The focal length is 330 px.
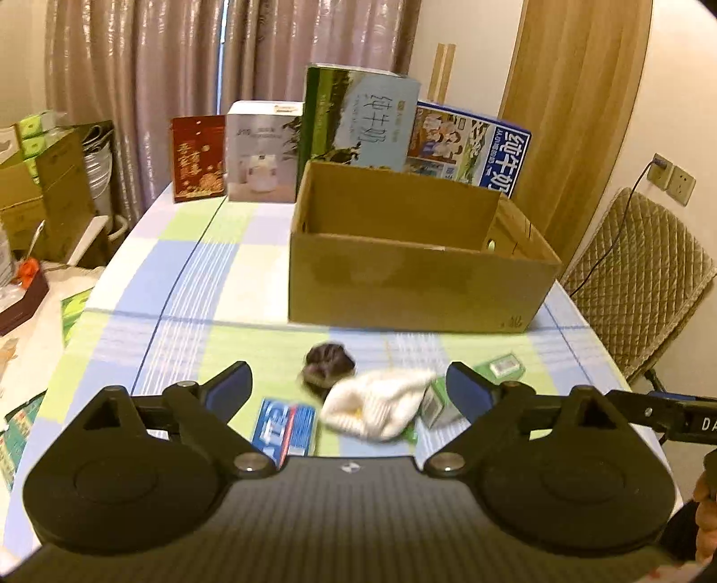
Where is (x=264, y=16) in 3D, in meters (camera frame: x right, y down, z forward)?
(-0.359, -1.119, 1.030)

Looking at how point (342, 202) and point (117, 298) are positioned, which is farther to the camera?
point (342, 202)

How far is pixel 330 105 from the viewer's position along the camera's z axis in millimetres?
520

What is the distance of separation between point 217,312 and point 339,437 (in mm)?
218

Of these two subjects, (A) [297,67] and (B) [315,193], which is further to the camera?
(A) [297,67]

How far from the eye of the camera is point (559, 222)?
0.91m

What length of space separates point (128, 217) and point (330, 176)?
1.48 metres

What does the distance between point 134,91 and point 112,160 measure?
344mm

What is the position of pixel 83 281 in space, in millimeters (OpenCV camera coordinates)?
(-745, -10, 715)

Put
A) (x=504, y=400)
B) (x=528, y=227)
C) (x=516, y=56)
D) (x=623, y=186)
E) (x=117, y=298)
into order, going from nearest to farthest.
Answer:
(x=504, y=400) < (x=117, y=298) < (x=528, y=227) < (x=516, y=56) < (x=623, y=186)

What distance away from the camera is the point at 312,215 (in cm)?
54.2

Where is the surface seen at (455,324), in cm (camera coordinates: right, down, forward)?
(13.6, 5.1, 41.8)

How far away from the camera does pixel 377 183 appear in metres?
0.51

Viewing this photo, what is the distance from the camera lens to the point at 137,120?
1185mm

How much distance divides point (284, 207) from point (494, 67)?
63.7cm

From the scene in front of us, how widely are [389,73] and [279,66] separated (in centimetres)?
93.5

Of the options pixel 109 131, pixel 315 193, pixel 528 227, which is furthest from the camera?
pixel 109 131

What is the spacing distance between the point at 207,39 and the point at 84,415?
5.056ft

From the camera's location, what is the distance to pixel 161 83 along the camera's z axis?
3.679 ft

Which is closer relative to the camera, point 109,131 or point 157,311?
point 157,311

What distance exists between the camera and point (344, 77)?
0.49 metres

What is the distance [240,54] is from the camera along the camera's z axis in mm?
1110

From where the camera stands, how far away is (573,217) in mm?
905
